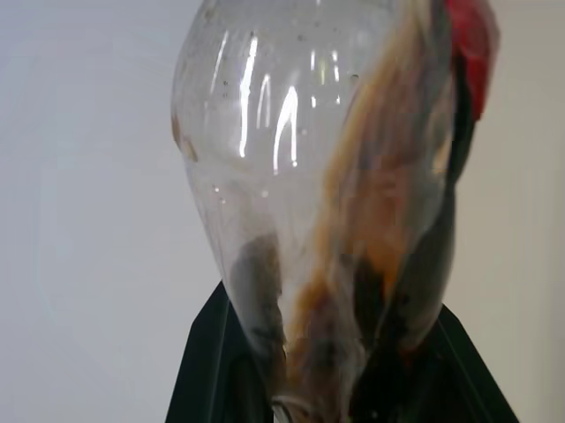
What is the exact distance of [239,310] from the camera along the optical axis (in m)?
0.06

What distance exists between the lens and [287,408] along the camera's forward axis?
0.06 m

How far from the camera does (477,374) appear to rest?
0.06 metres

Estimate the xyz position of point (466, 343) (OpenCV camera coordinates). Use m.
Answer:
(0.038, 0.027, 0.071)

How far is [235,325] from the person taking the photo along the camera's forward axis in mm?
67

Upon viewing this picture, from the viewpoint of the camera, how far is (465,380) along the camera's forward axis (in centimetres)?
6.2

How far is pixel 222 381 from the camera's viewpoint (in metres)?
0.06

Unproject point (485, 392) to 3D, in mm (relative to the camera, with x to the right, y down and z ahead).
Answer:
(36, 32, 61)

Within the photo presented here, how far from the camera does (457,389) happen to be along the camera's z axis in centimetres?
6.1

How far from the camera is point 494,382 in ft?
0.21

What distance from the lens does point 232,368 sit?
6.1 cm

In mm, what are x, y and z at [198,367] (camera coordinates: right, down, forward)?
(-15, 27, 61)

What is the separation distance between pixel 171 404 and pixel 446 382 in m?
0.05
